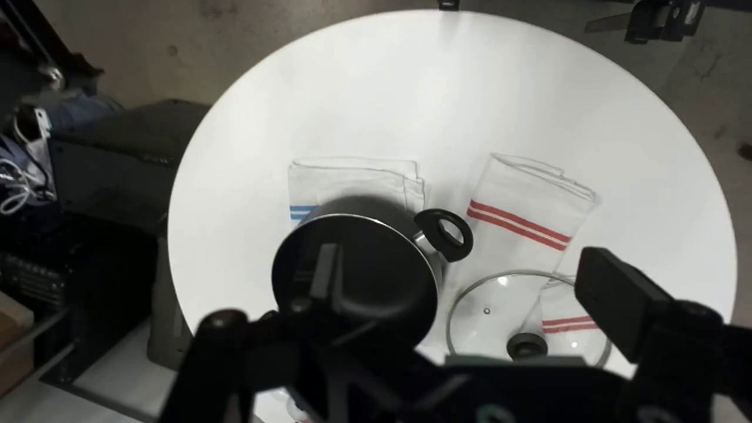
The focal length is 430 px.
What is the longest dimension of the pot handle (millimetres)? A rough figure will do. Digits only.
Answer:
78
Which is more close to camera, the lid @ [520, 319] or the pot handle?
Answer:
pot handle
Please estimate how far the lid @ [520, 319] lies from the pot handle @ [455, 248]. Give it in millimetres. A rough figure will do. Digits only.
Answer:
236
